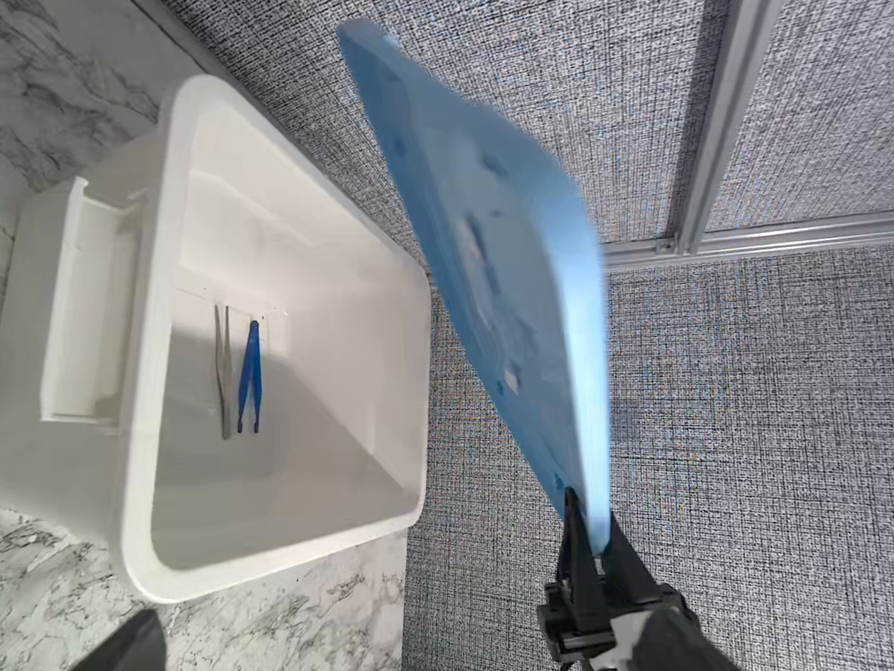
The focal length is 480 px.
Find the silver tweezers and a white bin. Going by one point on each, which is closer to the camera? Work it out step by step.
Silver tweezers: at (220, 325), depth ≈ 46.0 cm
White bin: at (205, 218), depth ≈ 35.1 cm
Comparison: 35.1 < 46.0
Closer: white bin
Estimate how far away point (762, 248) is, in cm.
76.7
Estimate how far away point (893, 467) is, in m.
0.670
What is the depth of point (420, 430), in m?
0.479
